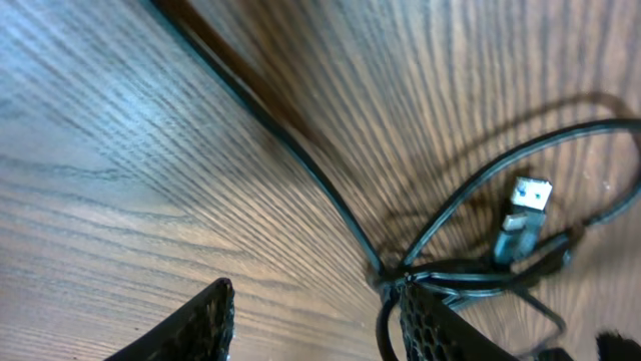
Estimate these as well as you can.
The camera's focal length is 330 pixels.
Measured from the camera, pixel x=172, y=284 sits behind pixel x=556, y=40 by 59 millimetres.
From the lens, pixel x=261, y=75 is about 89 millimetres away.
In the depth comparison of pixel x=585, y=234 and pixel x=563, y=156, the closer one is pixel x=563, y=156.
